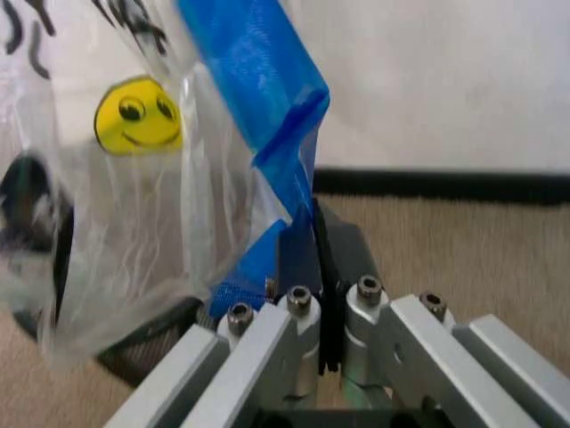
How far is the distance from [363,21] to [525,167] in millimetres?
313

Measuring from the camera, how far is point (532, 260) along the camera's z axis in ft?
1.35

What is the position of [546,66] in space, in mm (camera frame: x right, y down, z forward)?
(347, -145, 376)

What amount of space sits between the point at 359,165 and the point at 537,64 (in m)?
0.26

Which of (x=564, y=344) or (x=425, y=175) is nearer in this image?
(x=564, y=344)

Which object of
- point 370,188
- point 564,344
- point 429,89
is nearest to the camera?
point 564,344

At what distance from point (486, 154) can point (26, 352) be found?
32.53 inches

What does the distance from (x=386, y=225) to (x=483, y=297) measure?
161 millimetres

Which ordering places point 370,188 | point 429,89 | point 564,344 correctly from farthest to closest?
point 370,188, point 429,89, point 564,344

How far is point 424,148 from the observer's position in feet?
1.58

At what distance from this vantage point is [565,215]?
1.439ft

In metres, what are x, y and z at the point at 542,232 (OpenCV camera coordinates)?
(0.393, 0.020, 0.431)

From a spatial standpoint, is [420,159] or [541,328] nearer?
[541,328]

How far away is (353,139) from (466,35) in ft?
0.63

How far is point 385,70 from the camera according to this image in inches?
16.89

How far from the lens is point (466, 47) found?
0.39 m

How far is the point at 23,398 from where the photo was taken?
0.46 meters

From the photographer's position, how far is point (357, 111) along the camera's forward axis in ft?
1.56

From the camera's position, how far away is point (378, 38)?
408 millimetres

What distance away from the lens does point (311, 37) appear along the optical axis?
42.9 centimetres

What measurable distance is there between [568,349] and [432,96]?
292mm

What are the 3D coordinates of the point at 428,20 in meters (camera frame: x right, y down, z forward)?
(0.195, -0.193, 0.380)

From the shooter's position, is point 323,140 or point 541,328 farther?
point 323,140
